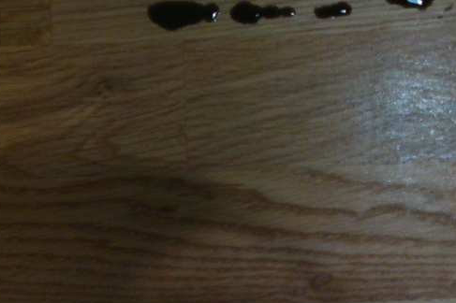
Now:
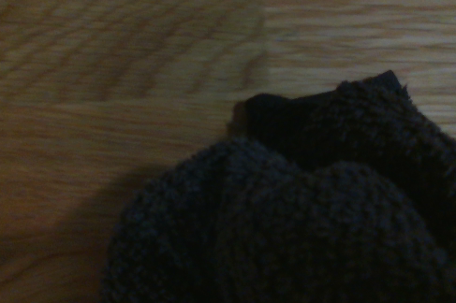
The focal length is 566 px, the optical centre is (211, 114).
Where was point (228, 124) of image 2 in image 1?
out of view
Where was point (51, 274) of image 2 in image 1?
out of view
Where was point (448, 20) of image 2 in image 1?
out of view
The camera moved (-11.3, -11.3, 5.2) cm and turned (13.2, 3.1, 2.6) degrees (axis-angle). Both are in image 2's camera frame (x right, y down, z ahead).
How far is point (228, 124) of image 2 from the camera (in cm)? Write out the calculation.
In image 1: out of view, so can't triangulate
Depth: about 20.4 cm
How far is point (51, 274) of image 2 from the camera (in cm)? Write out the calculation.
In image 1: out of view, so can't triangulate
Depth: about 18.7 cm
